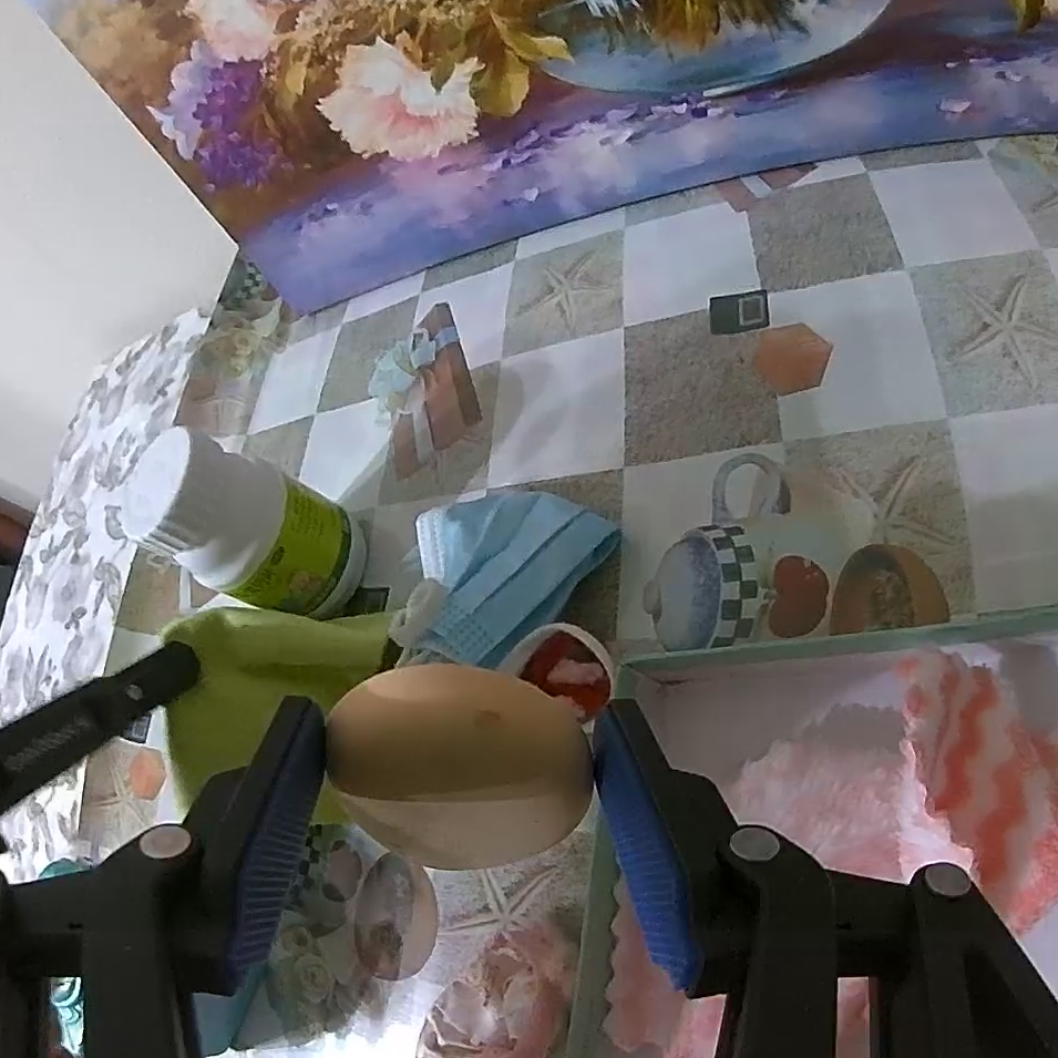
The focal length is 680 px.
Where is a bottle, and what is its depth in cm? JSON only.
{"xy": [250, 534], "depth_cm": 25.5}
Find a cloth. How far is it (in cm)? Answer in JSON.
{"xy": [257, 659], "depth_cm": 23.0}
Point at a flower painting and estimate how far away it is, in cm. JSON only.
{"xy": [417, 9], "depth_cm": 23.9}
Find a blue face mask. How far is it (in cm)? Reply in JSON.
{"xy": [509, 554], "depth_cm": 22.2}
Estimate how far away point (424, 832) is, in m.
0.12
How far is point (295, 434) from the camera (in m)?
0.38
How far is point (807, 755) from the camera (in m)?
0.16
